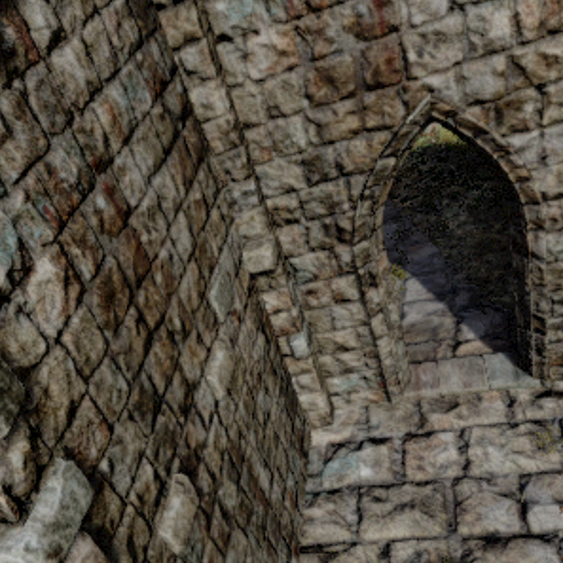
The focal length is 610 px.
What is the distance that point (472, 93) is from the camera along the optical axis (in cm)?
645

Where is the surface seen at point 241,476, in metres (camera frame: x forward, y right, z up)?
(6.21, -0.43, -2.11)

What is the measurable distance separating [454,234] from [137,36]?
8246 mm

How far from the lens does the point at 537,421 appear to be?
26.2ft

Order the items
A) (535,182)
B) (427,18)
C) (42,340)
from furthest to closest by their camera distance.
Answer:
1. (535,182)
2. (427,18)
3. (42,340)

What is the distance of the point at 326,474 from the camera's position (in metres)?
8.25

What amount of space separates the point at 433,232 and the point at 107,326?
31.1 ft

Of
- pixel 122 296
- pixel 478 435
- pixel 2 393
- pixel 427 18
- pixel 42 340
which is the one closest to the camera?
pixel 2 393

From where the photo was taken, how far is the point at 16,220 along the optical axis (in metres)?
3.74

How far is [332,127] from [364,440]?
430cm

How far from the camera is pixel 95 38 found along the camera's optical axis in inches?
197

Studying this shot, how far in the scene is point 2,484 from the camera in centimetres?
314

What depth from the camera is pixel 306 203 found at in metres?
7.33

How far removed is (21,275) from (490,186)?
1140 centimetres

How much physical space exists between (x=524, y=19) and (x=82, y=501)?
5.57 meters

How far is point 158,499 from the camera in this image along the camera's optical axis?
458 centimetres

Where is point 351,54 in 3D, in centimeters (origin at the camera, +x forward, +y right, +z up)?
(641, 66, 213)

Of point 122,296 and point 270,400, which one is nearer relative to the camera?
point 122,296

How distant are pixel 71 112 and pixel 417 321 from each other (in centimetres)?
730

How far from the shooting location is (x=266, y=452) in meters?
7.05

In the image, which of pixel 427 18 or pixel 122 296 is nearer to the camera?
pixel 122 296

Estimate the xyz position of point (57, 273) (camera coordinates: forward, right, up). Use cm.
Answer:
(398, -148, 2)

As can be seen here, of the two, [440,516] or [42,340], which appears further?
[440,516]
